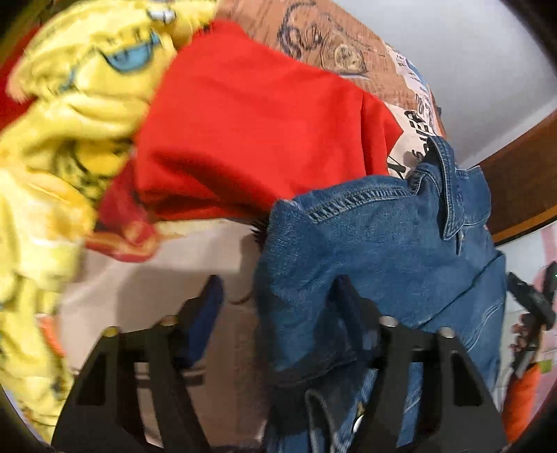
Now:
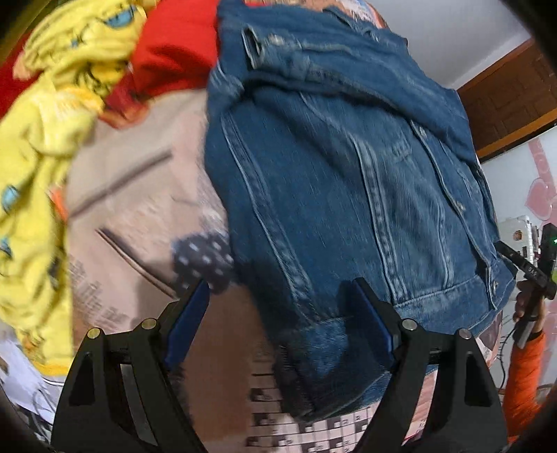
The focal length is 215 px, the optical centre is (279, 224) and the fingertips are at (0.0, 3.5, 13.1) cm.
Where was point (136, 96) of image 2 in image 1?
[142, 205]
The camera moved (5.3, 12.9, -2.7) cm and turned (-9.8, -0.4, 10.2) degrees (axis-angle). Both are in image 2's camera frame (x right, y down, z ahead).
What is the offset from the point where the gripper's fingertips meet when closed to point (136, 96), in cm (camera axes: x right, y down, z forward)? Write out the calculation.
In image 1: (142, 205)
Lens distortion: too large to triangulate
Estimated depth ≈ 17.6 cm
Right of the camera ≈ -16.9 cm
Down from the camera ≈ -15.0 cm
Offset = (right, down, depth) - fingertips = (-16.9, -15.0, 17.6) - (0.0, 3.5, 13.1) = (-16.9, -18.5, 4.5) cm
Between the fingers? no
